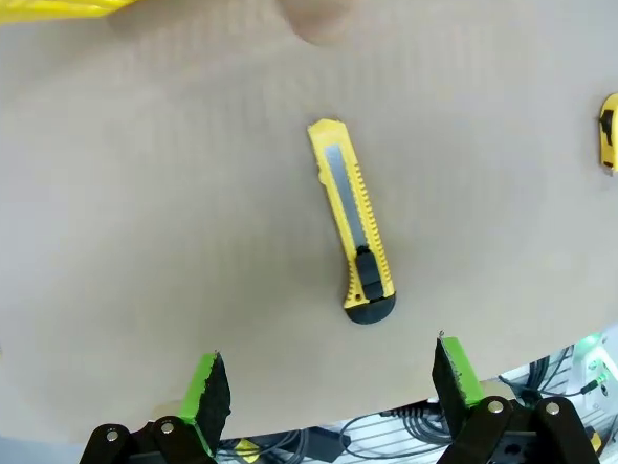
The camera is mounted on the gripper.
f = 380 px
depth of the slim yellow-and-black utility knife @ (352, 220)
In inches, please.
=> 9.4 in
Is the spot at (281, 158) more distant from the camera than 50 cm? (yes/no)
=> no
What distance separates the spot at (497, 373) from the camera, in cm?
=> 29.7 cm
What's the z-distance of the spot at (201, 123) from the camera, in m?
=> 0.227 m
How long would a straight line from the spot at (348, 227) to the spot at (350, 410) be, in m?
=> 0.172 m
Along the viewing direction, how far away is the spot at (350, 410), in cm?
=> 30.7 cm
